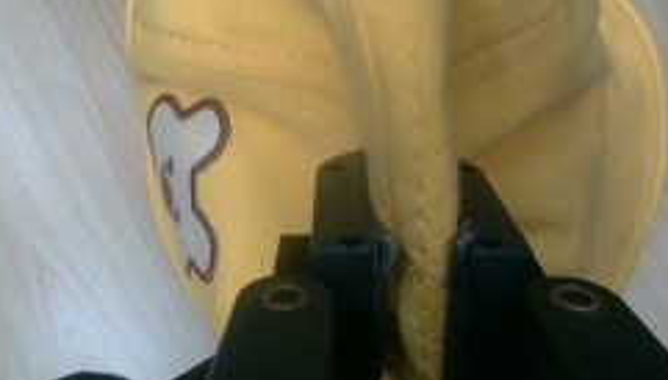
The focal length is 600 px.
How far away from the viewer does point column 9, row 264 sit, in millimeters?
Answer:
around 272 mm
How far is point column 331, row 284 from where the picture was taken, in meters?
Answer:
around 0.079 m
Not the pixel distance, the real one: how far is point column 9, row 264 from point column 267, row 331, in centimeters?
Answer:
around 24.9 cm
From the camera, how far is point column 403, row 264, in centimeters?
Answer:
around 8.6 cm
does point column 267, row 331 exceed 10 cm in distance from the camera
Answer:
no
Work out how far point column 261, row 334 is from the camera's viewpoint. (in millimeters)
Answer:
around 66 mm
